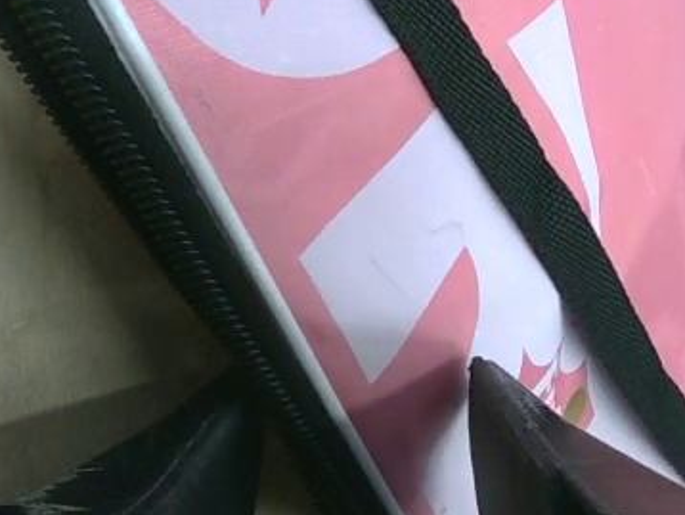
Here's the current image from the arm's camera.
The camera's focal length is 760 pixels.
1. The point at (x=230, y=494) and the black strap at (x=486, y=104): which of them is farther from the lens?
The black strap at (x=486, y=104)
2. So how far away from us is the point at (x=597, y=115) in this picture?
21.3 cm
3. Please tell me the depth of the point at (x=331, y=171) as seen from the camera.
14.8 cm
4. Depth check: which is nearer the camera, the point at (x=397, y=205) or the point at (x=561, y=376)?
The point at (x=397, y=205)
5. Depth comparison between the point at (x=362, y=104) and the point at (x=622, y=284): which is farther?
The point at (x=622, y=284)
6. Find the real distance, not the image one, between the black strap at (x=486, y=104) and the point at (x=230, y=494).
10.5 cm
